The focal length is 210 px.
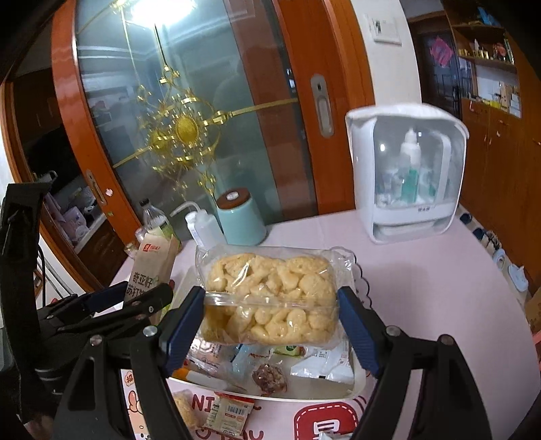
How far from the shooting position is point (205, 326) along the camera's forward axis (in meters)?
0.115

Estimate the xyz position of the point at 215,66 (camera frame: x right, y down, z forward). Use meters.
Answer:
(-0.138, -0.409, 0.373)

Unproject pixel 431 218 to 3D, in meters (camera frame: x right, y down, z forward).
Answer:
(0.355, -0.033, 0.355)

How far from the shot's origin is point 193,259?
0.569m

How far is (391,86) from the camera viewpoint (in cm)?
35.4

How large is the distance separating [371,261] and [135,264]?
0.433m

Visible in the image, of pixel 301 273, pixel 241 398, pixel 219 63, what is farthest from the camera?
pixel 219 63

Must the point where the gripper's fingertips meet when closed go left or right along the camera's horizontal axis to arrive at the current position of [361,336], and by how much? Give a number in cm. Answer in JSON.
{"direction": "right", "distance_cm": 4.0}

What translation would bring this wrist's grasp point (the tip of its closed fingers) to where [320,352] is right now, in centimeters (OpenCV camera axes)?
(6.6, 12.7, 11.5)

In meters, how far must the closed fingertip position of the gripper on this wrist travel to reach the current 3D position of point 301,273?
0.023

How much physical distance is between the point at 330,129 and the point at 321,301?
475mm

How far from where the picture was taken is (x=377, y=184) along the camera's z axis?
354 millimetres

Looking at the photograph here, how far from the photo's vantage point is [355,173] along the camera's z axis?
1.462ft

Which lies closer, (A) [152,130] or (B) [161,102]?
(B) [161,102]

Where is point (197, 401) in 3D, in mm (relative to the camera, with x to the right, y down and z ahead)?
(-127, 293, 253)

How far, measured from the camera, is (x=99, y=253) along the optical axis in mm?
1111

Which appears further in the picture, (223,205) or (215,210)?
(215,210)

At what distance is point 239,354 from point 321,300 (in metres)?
0.258

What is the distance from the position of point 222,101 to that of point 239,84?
0.060 m

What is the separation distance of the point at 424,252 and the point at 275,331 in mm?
450

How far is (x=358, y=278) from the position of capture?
1.284 feet

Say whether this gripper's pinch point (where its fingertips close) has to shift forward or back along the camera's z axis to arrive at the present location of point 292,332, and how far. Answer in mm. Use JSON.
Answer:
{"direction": "back", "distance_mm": 23}

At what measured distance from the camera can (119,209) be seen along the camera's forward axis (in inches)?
23.43

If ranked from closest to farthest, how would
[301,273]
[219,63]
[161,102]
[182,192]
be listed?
[301,273]
[219,63]
[161,102]
[182,192]

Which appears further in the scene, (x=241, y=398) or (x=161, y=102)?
(x=161, y=102)

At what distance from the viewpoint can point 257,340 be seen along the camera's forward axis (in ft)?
0.361

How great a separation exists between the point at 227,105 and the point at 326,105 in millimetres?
245
